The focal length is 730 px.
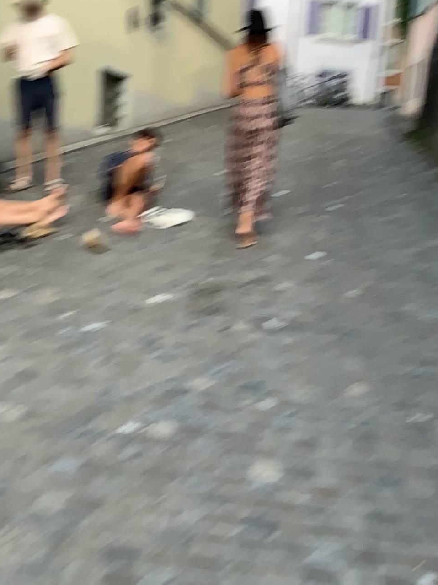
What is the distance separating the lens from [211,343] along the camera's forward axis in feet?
11.4

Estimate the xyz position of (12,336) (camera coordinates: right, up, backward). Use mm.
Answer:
(-932, -197, -3276)

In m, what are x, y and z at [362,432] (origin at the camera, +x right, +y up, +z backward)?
(0.54, -0.53, -2.77)

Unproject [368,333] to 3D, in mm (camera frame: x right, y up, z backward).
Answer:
(789, -211, -3855)

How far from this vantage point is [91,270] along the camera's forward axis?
14.0 feet

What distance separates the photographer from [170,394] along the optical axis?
2.90 meters

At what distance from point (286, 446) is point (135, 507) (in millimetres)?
670

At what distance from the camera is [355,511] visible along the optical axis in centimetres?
227

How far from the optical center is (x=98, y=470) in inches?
91.2

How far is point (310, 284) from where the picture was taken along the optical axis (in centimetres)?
461

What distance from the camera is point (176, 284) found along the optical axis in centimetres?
425

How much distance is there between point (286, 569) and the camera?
6.46 feet

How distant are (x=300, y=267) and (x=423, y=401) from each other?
2.01 metres

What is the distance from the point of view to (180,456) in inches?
95.8
